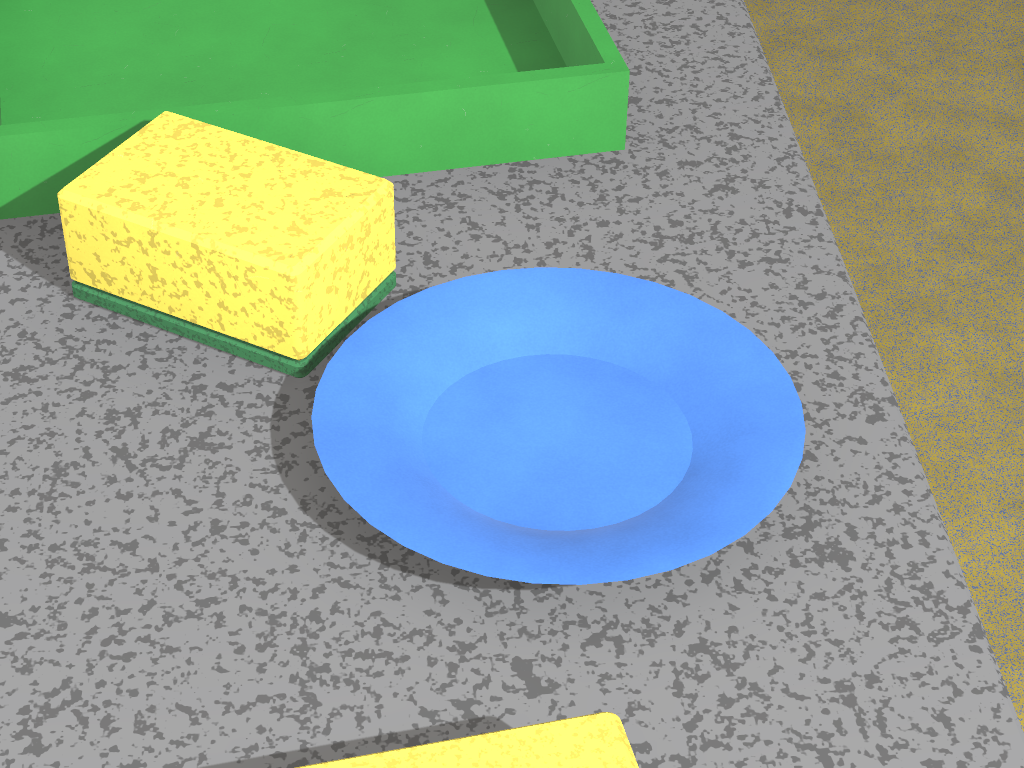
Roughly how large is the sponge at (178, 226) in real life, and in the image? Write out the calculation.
Real size: about 10.5 cm
Endpoints: (60, 190), (388, 292)
Apparent size = sqrt((388 - 60)^2 + (292 - 190)^2) = 343 px
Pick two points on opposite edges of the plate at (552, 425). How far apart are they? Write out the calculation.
Real size: about 13.9 cm
Endpoints: (312, 418), (804, 433)
Apparent size = sqrt((804 - 312)^2 + (433 - 418)^2) = 492 px
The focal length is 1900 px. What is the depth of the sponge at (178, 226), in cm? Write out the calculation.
Depth = focal length * real size / apparent size = 1900 * 10.5 / 343 = 58.2 cm
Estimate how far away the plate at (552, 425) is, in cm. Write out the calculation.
Depth = focal length * real size / apparent size = 1900 * 13.9 / 492 = 53.7 cm
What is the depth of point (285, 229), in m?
0.563
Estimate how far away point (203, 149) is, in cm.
59.7
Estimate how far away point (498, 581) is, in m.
0.508
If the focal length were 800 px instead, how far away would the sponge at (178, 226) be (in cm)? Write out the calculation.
Depth = focal length * real size / apparent size = 800 * 10.5 / 343 = 24.5 cm
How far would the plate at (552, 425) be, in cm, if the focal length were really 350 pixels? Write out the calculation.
Depth = focal length * real size / apparent size = 350 * 13.9 / 492 = 9.9 cm
